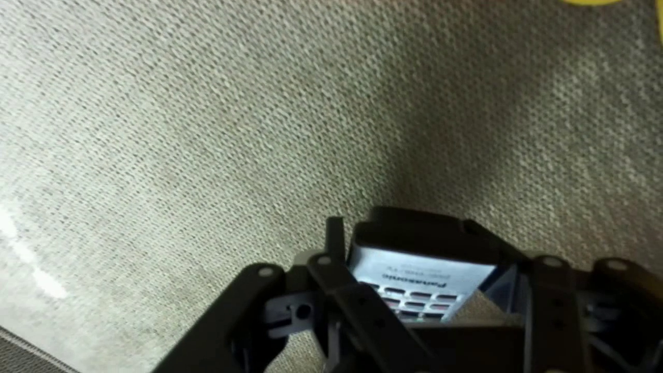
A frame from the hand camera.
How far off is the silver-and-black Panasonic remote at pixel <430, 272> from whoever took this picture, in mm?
Approx. 141 millimeters
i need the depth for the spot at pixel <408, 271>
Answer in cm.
Approx. 14.2 centimeters
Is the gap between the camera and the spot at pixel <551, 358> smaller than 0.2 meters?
Yes
